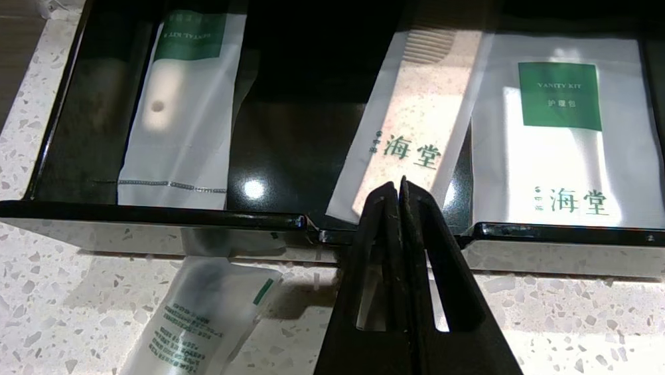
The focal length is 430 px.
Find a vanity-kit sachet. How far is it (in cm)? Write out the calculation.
Pixel: (561, 140)
Edge pixels: (473, 127), (654, 134)
Apparent size = √((654 - 473)² + (134 - 127)²) = 181 px
Actual size ≈ 7.3 cm
Distance from the camera = focal length · actual size / apparent size = 430 · 7.3 / 181 = 17.3 cm
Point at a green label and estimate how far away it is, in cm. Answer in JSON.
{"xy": [192, 37], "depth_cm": 19.3}
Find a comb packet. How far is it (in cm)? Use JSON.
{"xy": [403, 128], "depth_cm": 18.0}
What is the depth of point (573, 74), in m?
0.189
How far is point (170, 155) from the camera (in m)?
0.173
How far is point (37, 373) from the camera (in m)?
0.146
